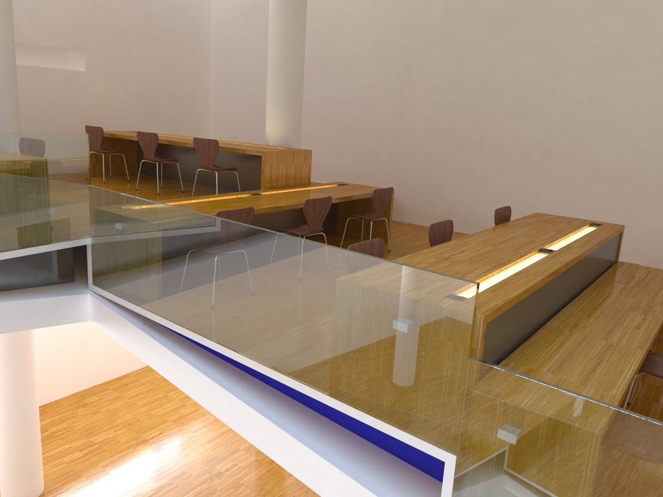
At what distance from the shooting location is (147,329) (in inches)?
157

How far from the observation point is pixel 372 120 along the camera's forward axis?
7889mm

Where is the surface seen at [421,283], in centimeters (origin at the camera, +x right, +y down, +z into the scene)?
(38, 15, 246)

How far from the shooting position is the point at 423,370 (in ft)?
8.25

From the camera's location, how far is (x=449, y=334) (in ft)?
7.88

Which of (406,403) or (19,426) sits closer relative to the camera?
(406,403)

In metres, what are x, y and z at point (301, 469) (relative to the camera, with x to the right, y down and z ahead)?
(-0.16, 1.17, 3.05)

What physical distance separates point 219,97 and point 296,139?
3370 mm

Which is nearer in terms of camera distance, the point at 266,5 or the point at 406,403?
the point at 406,403

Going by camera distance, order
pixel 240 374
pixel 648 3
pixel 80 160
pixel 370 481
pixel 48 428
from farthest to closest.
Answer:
1. pixel 48 428
2. pixel 648 3
3. pixel 80 160
4. pixel 240 374
5. pixel 370 481

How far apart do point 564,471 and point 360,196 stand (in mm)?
4017

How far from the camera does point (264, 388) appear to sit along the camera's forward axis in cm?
348

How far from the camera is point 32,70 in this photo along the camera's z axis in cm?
732

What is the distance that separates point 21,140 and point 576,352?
3.62m

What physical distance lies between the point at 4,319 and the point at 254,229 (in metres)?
2.02

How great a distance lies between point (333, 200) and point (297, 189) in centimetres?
65

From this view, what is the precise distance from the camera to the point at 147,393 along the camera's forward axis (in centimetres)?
877

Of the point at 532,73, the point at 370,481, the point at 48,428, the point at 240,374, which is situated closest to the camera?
the point at 370,481

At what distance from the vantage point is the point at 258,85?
29.6 feet

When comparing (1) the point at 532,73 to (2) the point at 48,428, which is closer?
(1) the point at 532,73

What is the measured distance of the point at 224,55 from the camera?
30.7 ft

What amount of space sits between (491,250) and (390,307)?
1328mm

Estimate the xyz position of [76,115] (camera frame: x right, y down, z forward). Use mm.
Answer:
(-3510, -1829, 7891)
